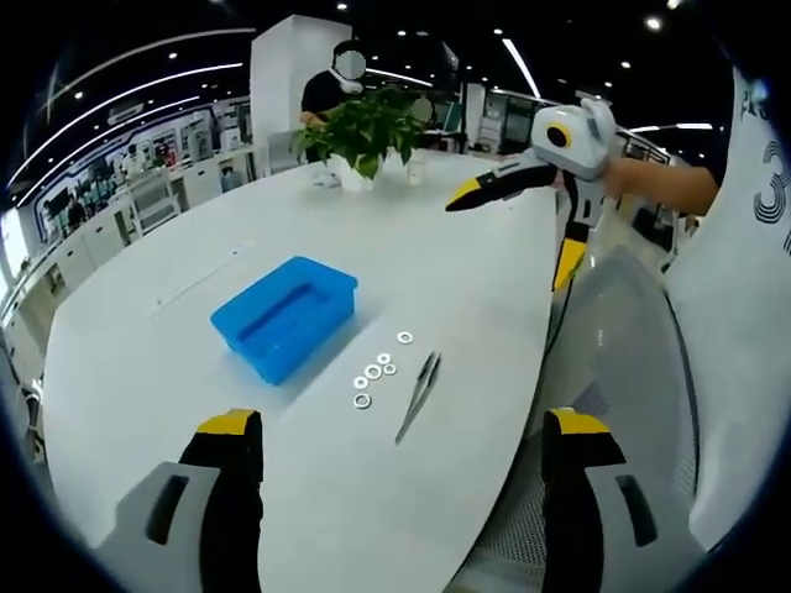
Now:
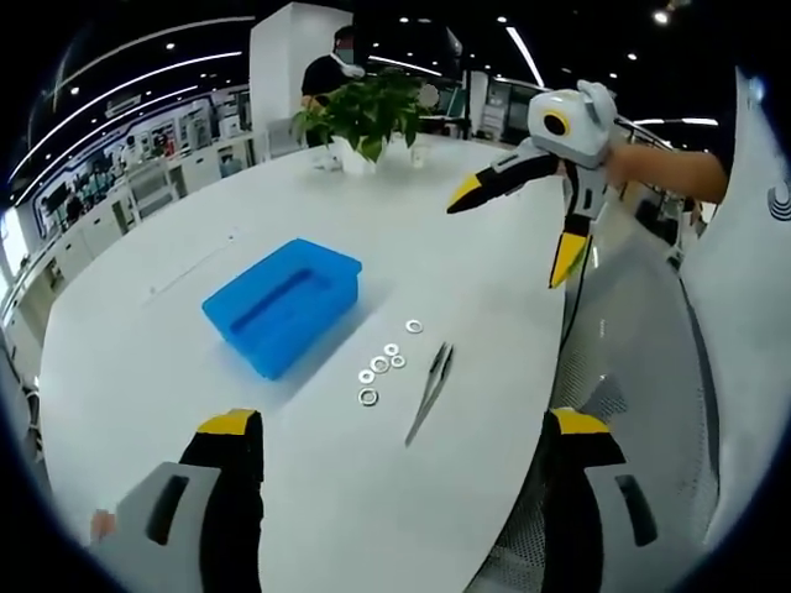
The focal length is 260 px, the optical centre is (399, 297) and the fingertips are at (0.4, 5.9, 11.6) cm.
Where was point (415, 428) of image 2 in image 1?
[404, 431]
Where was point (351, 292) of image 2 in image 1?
[348, 305]
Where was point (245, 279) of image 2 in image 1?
[251, 293]
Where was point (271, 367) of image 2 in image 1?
[275, 373]
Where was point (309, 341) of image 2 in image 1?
[309, 350]
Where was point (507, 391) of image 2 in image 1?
[490, 396]
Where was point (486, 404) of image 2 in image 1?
[470, 408]
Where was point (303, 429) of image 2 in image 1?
[303, 430]
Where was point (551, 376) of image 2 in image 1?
[534, 382]
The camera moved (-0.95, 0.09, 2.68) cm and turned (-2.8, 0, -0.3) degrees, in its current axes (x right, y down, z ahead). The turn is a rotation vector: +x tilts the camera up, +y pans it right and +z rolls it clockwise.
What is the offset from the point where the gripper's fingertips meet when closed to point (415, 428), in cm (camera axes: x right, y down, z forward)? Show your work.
In image 1: (404, 431)
Lens distortion: too large to triangulate
Depth by eye ≈ 21.0 cm
Right of the camera ≈ 1.5 cm
Down from the camera ≈ 11.6 cm
Offset = (right, down, depth) − fingertips = (1.5, 11.6, 21.0) − (0.4, 5.9, 11.6) = (1.1, 5.7, 9.4) cm
Is that point where the fingertips would close? no
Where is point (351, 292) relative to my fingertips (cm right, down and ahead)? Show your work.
In image 1: (348, 305)
Lens distortion: small
Without the rotation = (348, 305) rotated by (2.8, 0, 0.3) degrees = (348, 292)
Parallax in x = 348 − 351 = -3 px, too small to triangulate
Depth by eye ≈ 30.6 cm
Right of the camera = (x − centre x) × depth / focal length = (351 − 399) × 30.6 / 260 = -5.6 cm
Down from the camera = (y − centre y) × depth / focal length = (292 − 297) × 30.6 / 260 = -0.6 cm
Offset = (right, down, depth) − fingertips = (-5.6, -0.6, 30.6) − (0.4, 5.9, 11.6) = (-6.0, -6.5, 19.0) cm
Is that point where the fingertips would close? no
